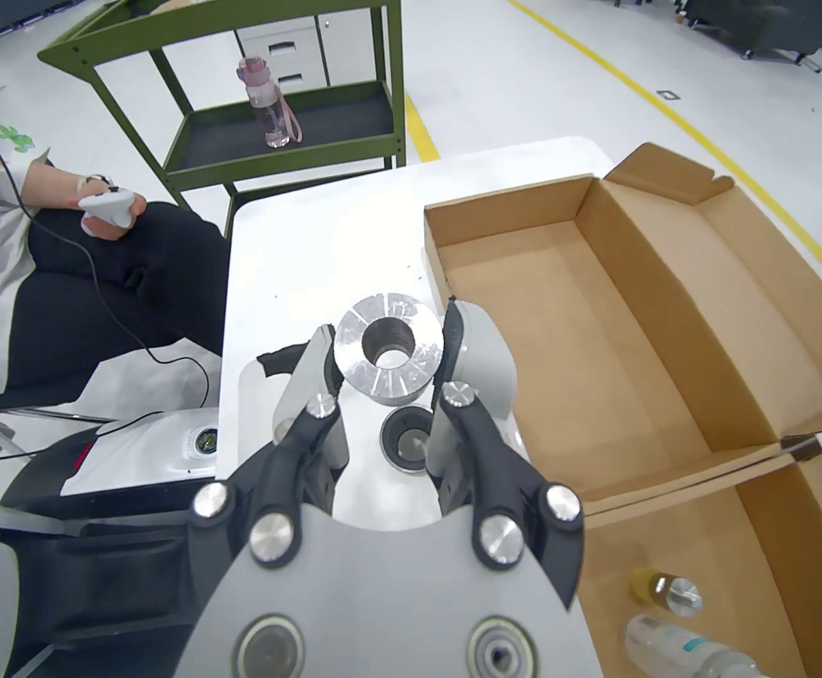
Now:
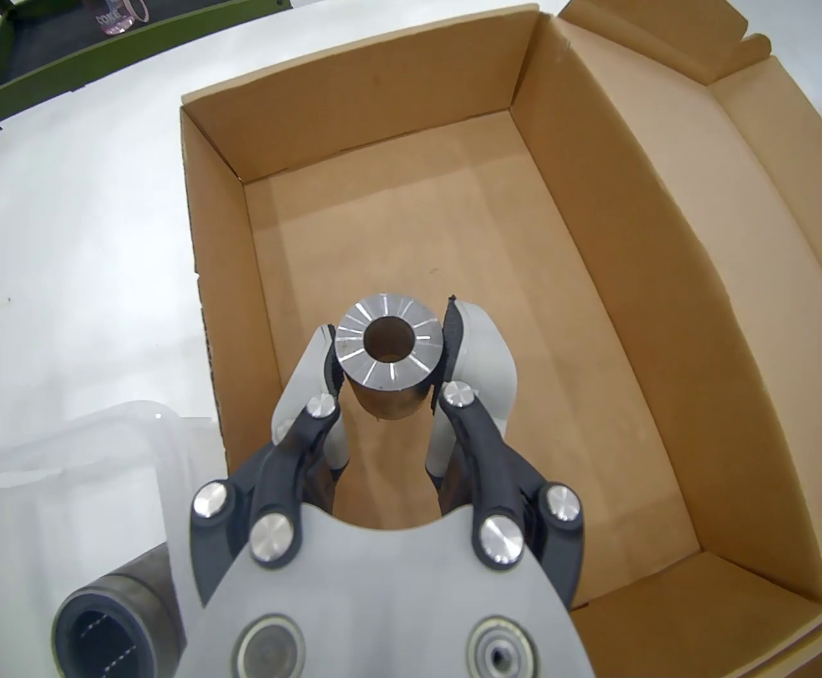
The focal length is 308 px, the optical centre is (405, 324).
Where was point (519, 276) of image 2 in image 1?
[586, 303]
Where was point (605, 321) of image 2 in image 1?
[638, 328]
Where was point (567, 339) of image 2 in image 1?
[617, 336]
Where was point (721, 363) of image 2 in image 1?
[698, 334]
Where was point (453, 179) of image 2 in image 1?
[545, 253]
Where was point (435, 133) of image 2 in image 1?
[533, 230]
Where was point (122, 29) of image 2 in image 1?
[281, 144]
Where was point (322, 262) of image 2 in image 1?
[475, 290]
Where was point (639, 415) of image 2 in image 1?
[663, 377]
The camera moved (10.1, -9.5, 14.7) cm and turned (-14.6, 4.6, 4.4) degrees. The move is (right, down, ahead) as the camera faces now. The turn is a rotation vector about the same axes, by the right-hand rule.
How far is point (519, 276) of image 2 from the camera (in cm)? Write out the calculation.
In image 1: (586, 303)
Lens distortion: small
Corrected for the turn = (586, 303) rotated by (14.6, -4.6, -4.4) degrees = (558, 210)
Shift in y = 210 - 276 = -66 px
Pixels from centre = 210 - 324 = -114 px
Depth = (focal length · move down - pixels from centre · move ahead) / shift = (308 · (-9.5) - (-114) · 14.7) / (-66) = (-2926 - (-1675.8)) / (-66) = -1250.2 / (-66) = 18.9 cm
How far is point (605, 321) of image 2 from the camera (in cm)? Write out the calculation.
In image 1: (638, 328)
Lens distortion: too large to triangulate
Estimated depth ≈ 18.1 cm
